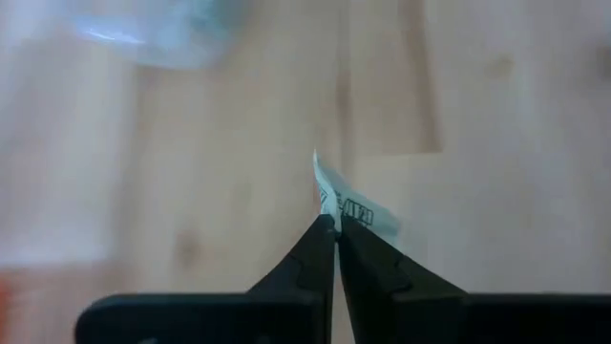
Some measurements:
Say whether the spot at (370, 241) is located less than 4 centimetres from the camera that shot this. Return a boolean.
False
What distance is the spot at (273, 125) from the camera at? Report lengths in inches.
It's 6.6 inches away.
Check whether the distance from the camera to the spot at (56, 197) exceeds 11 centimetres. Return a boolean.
True
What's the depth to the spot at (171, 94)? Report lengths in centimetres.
Around 18.7 centimetres.
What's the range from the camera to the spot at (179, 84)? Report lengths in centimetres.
About 18.8 centimetres from the camera.
